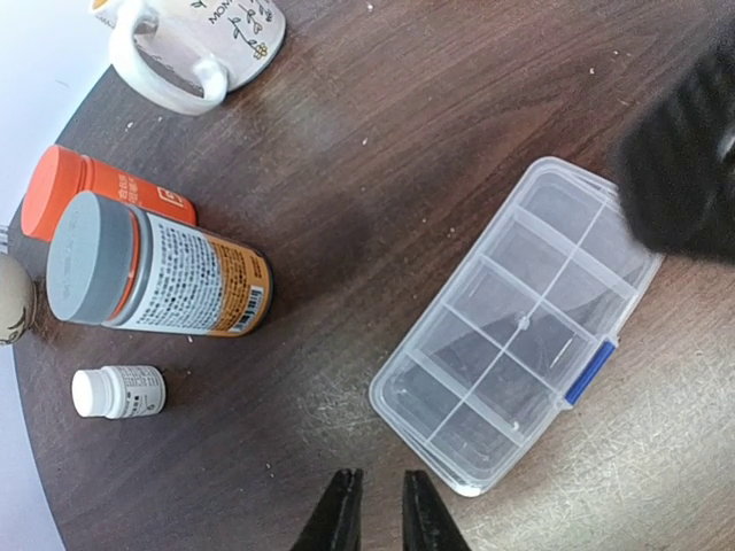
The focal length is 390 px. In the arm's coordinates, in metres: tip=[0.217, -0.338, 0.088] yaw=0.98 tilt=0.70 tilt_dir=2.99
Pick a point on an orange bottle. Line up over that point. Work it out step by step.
Orange bottle: pixel (64, 172)
Spot straight below the gripper: (438, 436)
Gap right in the picture ~ -0.161 m
Gap up in the picture ~ 0.118 m
Picture right, in the arm's axes = (cos(yaw), sin(yaw)) = (cos(0.98), sin(0.98)) = (0.557, 0.830)
Picture up, in the arm's axes = (-sin(yaw), cos(yaw)) = (-0.830, 0.557)
Move = gap right * picture right + gap up * picture up = -0.161 * (0.557, 0.830) + 0.118 * (-0.830, 0.557) = (-0.188, -0.068) m
New position = tip + move = (0.217, -0.338) + (-0.188, -0.068) = (0.029, -0.406) m
Distance to move = sqrt((-0.188)**2 + (-0.068)**2) = 0.200 m
Lined up to begin with (within 0.02 m)? 0.200 >= 0.02, so no
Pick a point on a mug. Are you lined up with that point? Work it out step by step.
Mug: pixel (213, 45)
Spot straight below the gripper: (438, 436)
Gap right in the picture ~ -0.120 m
Gap up in the picture ~ 0.220 m
Picture right, in the arm's axes = (cos(yaw), sin(yaw)) = (cos(0.98), sin(0.98)) = (0.557, 0.830)
Picture up, in the arm's axes = (-sin(yaw), cos(yaw)) = (-0.830, 0.557)
Move = gap right * picture right + gap up * picture up = -0.120 * (0.557, 0.830) + 0.220 * (-0.830, 0.557) = (-0.249, 0.023) m
New position = tip + move = (0.217, -0.338) + (-0.249, 0.023) = (-0.032, -0.315) m
Distance to move = sqrt((-0.249)**2 + 0.023**2) = 0.250 m
Lined up (within 0.02 m)? 0.250 >= 0.02, so no
